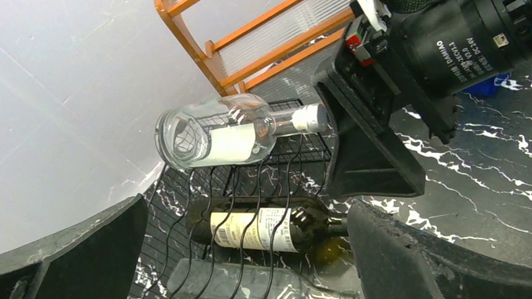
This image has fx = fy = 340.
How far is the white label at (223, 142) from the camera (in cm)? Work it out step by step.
Real size ≈ 4.8 cm
Opposite edges: (221, 128), (226, 163)
Apparent size = √((226 - 221)² + (163 - 128)²) = 35 px
Depth = focal length · real size / apparent size = 340 · 4.8 / 35 = 46.6 cm
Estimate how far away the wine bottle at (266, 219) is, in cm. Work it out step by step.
Real size ≈ 6.8 cm
Opposite edges: (266, 198), (266, 249)
Apparent size = 249 - 198 = 51 px
Depth = focal length · real size / apparent size = 340 · 6.8 / 51 = 45.3 cm
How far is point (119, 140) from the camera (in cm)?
69.0
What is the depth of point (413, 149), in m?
0.488
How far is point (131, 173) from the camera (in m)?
0.733
